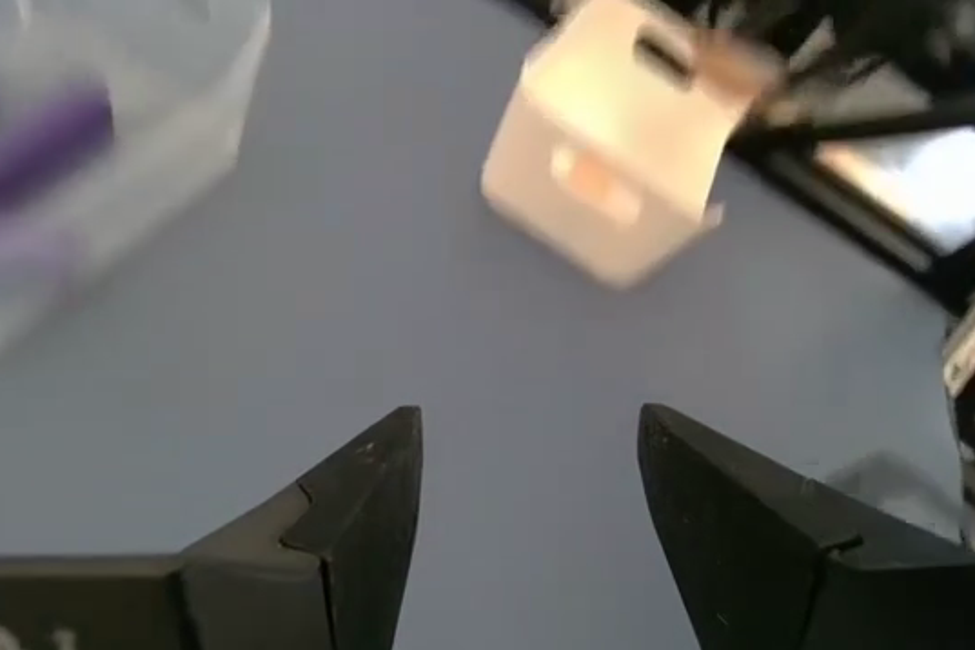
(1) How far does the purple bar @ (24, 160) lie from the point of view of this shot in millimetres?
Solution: 243mm
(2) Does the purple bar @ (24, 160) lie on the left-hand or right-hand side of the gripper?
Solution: left
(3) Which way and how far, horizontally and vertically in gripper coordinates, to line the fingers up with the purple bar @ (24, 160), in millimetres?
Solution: 199mm left, 40mm up
